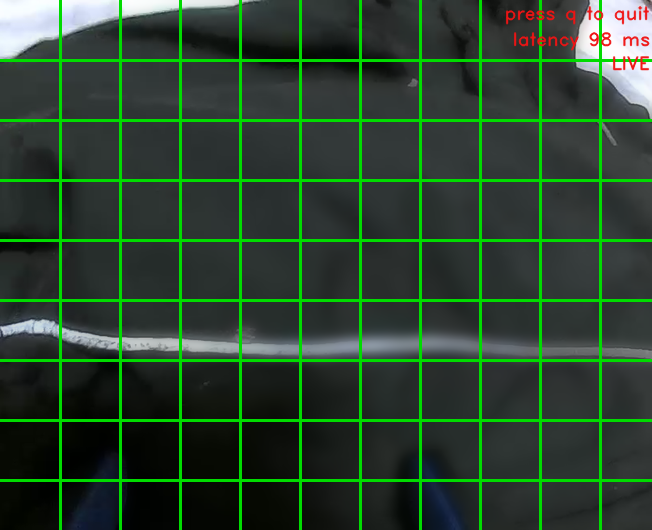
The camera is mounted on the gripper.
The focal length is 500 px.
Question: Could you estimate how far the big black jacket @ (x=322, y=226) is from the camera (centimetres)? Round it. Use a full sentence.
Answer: The depth of the big black jacket @ (x=322, y=226) is 13 centimeters.

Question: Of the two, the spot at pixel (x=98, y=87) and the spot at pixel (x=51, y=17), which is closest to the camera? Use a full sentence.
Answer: Of the spot at pixel (x=98, y=87) and the spot at pixel (x=51, y=17), the shallower in depth is the spot at pixel (x=98, y=87).

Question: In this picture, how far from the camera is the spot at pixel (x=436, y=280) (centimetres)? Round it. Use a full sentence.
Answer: From the lens, the spot at pixel (x=436, y=280) is about 13 centimeters away.

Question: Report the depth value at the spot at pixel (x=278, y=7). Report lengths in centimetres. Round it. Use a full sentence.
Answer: The spot at pixel (x=278, y=7) sits 20 centimeters from the camera.

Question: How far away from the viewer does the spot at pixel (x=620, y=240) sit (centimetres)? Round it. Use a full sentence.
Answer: Along the camera's viewing axis, the spot at pixel (x=620, y=240) is 16 centimeters out.

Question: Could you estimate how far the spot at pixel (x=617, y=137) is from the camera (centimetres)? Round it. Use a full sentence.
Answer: In this image, the depth of the spot at pixel (x=617, y=137) is roughly 24 centimeters.

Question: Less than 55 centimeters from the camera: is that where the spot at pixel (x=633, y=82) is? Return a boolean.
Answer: True

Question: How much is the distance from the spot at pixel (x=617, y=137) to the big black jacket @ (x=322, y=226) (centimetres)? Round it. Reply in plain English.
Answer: Straight-line distance, the spot at pixel (x=617, y=137) to the big black jacket @ (x=322, y=226): 21 centimeters.

